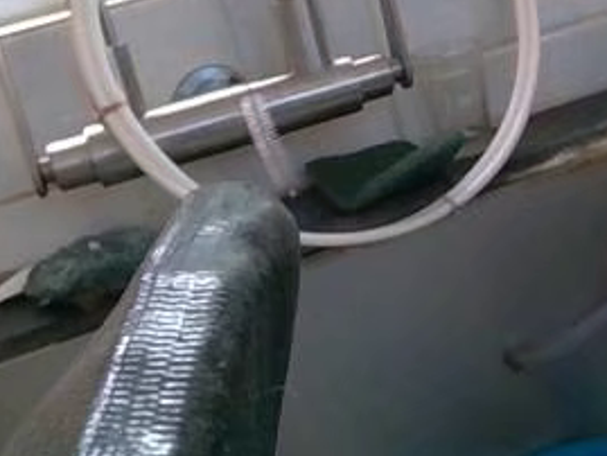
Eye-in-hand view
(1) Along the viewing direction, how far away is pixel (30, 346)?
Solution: 43.1 cm.
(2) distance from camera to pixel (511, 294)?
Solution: 48.3 cm.
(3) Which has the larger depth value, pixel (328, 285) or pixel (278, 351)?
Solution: Pixel (328, 285).
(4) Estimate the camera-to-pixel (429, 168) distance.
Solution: 46.4 cm.
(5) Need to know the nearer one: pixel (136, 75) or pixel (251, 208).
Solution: Pixel (251, 208).
